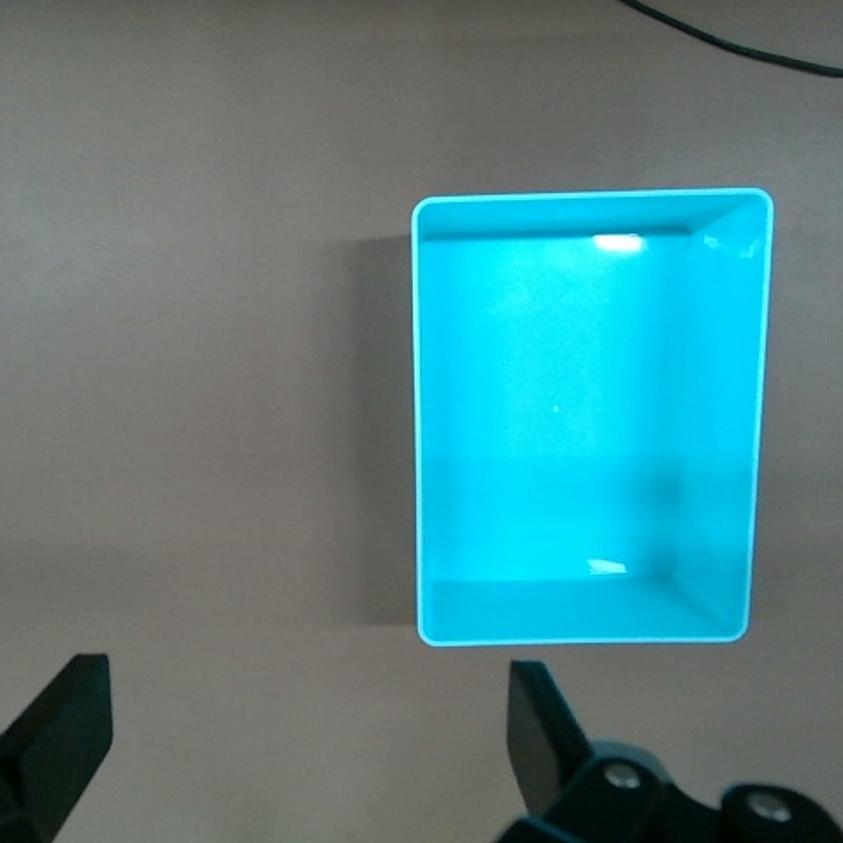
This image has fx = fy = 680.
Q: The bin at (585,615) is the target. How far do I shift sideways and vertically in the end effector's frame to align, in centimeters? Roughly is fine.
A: The in-plane displacement from the gripper axis to the bin at (585,615) amounts to 19 centimeters to the right and 13 centimeters down.
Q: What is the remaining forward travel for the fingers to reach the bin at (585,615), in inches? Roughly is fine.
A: 14 inches in the pointing direction.
